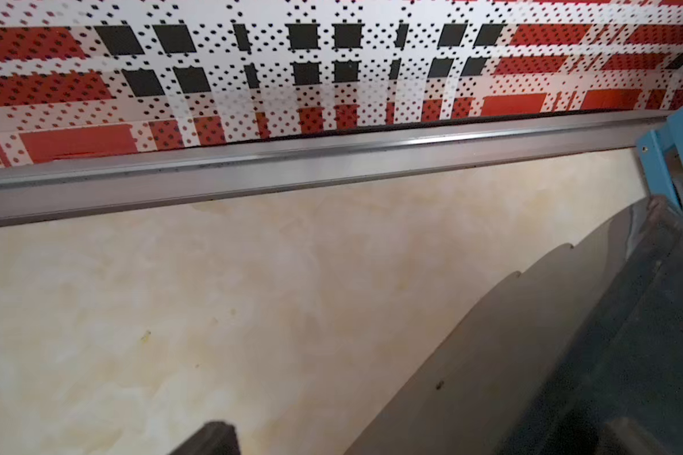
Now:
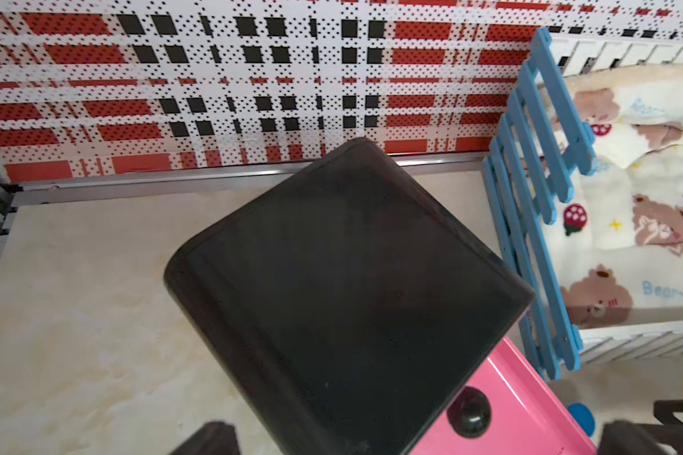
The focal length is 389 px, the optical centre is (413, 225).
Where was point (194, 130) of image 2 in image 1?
[173, 83]
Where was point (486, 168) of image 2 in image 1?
[648, 147]
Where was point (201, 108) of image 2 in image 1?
[187, 48]
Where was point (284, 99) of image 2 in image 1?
[342, 30]
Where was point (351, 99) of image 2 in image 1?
[458, 31]
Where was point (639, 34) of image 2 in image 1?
out of view
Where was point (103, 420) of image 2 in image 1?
out of view
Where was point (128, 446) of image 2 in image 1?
out of view
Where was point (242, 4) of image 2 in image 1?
out of view
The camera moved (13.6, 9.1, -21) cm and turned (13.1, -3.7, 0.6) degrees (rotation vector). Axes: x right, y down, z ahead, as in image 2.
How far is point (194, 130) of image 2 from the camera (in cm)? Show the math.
Match in image 1: (173, 83)
Lens distortion: small, but non-square pixels can throw off triangulation
Estimated depth ≈ 51.1 cm
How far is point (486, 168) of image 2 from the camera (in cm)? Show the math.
Match in image 1: (648, 147)
Lens distortion: small
Without the rotation = (648, 147) rotated by (-13.1, 3.7, -0.6) degrees = (678, 233)
Shift in x = 678 − 486 = 192 px
Pixels from centre = 678 − 413 = 265 px
Depth = (focal length × move right − pixels from centre × move ahead) / shift = (389 × 13.6 − 265 × (-21)) / 192 = (5290.4 − (-5565)) / 192 = 10855.4 / 192 = 56.5 cm
